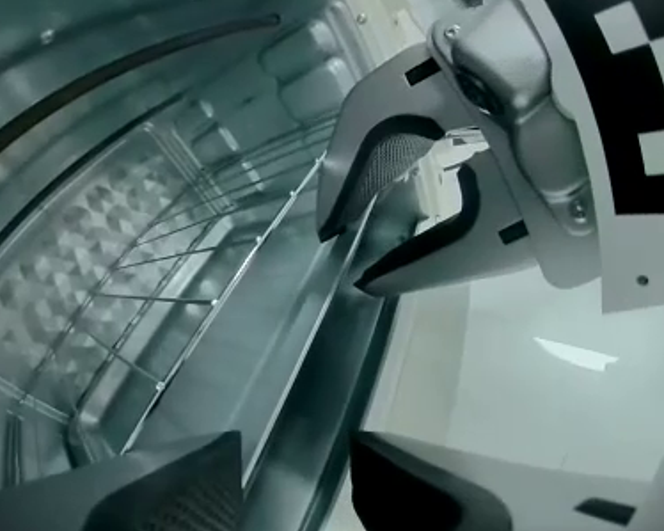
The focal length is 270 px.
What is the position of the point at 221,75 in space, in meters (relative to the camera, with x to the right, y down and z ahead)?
(-0.092, -0.170, 0.203)

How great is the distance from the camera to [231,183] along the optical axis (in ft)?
0.983

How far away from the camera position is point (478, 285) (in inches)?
8.15

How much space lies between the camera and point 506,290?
195 mm

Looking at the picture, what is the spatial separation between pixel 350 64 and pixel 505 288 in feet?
0.662

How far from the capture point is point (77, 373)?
6.79 inches

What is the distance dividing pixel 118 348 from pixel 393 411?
26.0cm

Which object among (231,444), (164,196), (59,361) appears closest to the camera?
(231,444)

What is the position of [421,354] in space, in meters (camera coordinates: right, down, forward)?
(0.058, 0.055, 0.161)

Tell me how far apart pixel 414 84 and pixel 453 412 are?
0.562 feet

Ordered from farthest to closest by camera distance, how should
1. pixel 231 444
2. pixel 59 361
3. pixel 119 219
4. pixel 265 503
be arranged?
1. pixel 119 219
2. pixel 59 361
3. pixel 265 503
4. pixel 231 444

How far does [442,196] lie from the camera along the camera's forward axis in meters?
0.265

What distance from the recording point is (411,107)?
9.7cm

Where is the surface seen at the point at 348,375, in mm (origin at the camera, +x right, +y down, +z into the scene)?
(12, 74, 172)

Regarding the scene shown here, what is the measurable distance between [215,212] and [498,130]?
31.8 centimetres

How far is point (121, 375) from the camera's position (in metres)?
0.203

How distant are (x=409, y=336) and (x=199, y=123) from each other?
11.06 inches

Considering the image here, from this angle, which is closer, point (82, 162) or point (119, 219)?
point (82, 162)

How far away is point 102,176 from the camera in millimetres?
208

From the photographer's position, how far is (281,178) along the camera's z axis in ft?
0.905

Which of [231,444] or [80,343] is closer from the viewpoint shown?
[231,444]

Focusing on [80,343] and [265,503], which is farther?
[80,343]

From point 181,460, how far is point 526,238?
13.2 centimetres
